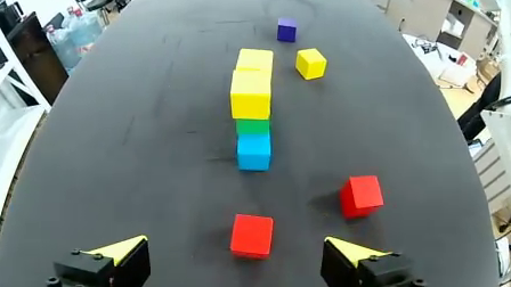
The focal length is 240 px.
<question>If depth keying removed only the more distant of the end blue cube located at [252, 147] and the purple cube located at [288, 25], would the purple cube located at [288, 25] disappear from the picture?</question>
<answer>yes</answer>
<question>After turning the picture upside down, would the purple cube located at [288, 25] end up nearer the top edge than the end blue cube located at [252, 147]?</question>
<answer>no</answer>
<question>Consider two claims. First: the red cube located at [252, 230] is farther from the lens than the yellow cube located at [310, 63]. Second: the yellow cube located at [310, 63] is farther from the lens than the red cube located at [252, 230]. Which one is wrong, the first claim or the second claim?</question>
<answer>the first claim</answer>
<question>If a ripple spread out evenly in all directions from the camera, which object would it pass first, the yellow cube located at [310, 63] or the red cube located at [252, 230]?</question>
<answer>the red cube</answer>
